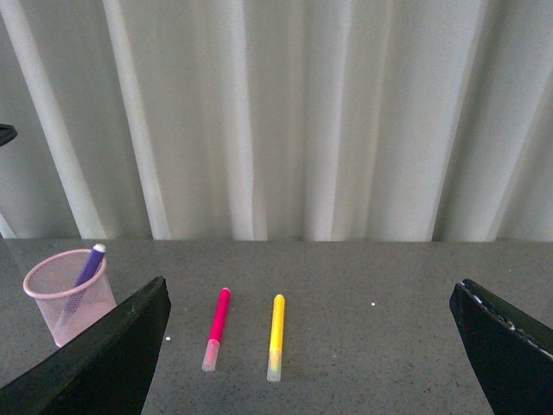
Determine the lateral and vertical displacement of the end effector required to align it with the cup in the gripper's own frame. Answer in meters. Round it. 0.25 m left, 0.23 m down.
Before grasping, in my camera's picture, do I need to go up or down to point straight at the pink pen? Down.
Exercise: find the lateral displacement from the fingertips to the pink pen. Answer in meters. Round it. 0.09 m left.
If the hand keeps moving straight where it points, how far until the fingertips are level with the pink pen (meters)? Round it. 0.21 m.
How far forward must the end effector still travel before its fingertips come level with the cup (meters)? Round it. 0.21 m.
